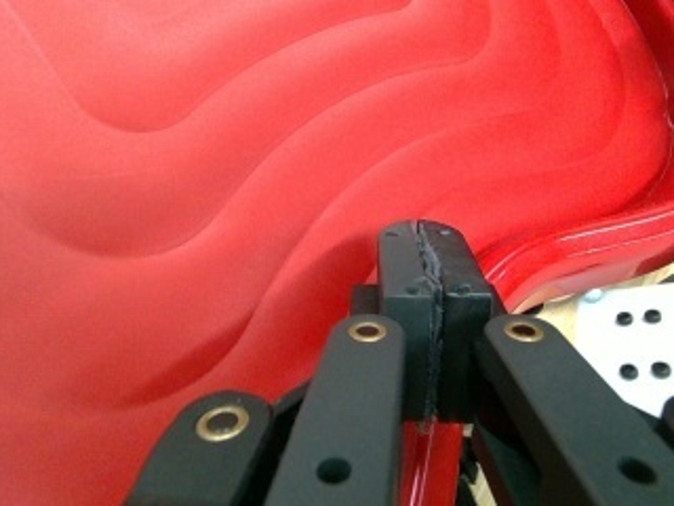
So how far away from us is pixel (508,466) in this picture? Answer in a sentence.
That's 6.6 centimetres.
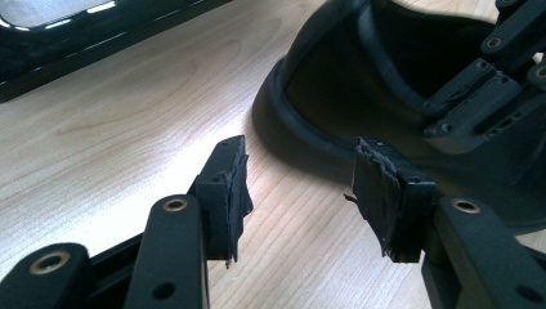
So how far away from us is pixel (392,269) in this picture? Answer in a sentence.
That's 19.1 centimetres.
